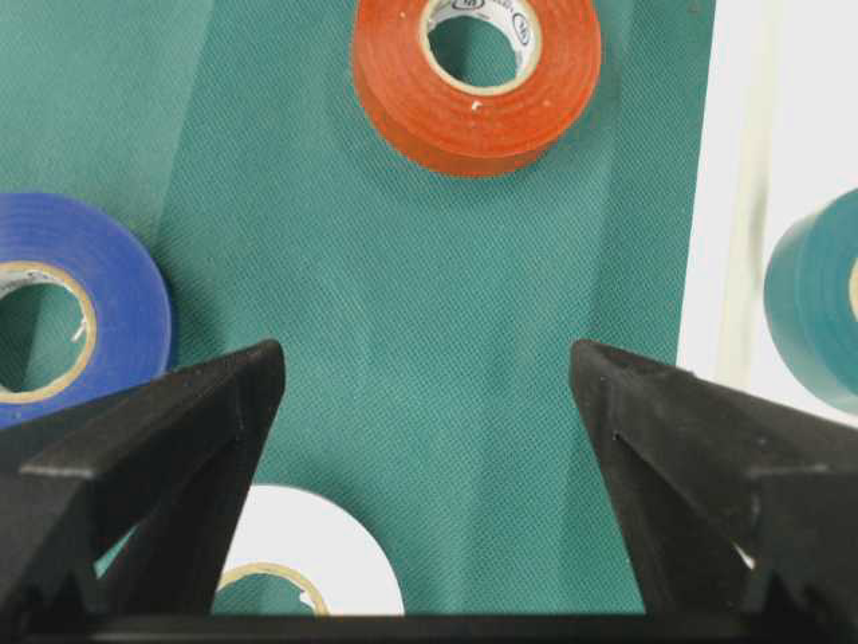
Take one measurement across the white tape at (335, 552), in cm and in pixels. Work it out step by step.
Actual size ≈ 2.8 cm
Edges: (309, 606), (334, 505)
Apparent size = √((334 − 309)² + (606 − 505)²) = 104 px
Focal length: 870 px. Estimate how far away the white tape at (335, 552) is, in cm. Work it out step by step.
Depth = focal length × actual size / apparent size = 870 × 2.8 / 104 = 23.4 cm
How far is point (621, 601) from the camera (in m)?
0.256
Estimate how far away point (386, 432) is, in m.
0.254
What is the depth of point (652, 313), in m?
0.270
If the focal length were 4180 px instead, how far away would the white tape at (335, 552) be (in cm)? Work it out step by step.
Depth = focal length × actual size / apparent size = 4180 × 2.8 / 104 = 112.5 cm
